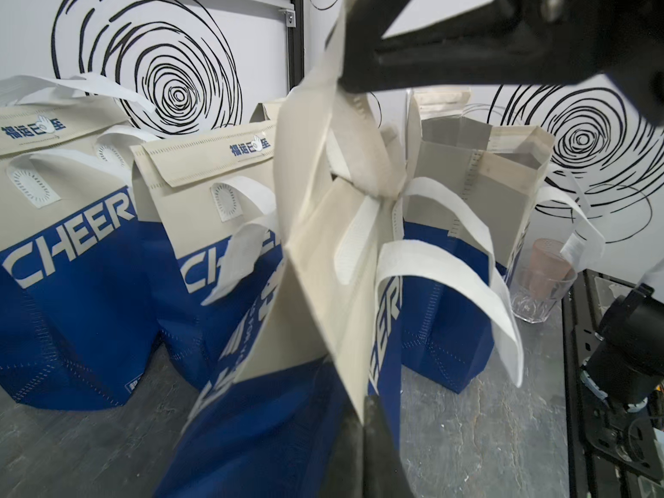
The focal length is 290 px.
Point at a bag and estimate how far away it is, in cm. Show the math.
Position in the image: (56, 323)
Endpoints: (26, 105), (66, 408)
Size in the image = sqrt((66 - 26)**2 + (408 - 105)**2) = 306 px
Physical size ~ 28.5 cm
Distance = focal length * physical size / size in the image = 290 * 28.5 / 306 = 27.0 cm
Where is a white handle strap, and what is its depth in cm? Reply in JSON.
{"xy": [239, 184], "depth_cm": 24.7}
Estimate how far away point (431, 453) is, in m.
0.31
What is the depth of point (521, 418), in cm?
34.6
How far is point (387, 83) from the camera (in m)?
0.10
